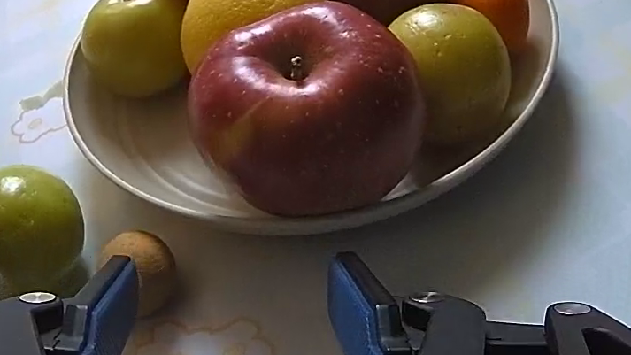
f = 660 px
### Relative to where the red apple located at <305, 103> is, is the cream ceramic fruit bowl located at <138, 147> farther from the lens or closer to it?
farther

### Does the red apple located at <305, 103> have a width above 20 centimetres? Answer yes or no.
no

### In the picture, would the red apple located at <305, 103> be moved right or left to get to the cream ceramic fruit bowl located at <138, 147>?
left

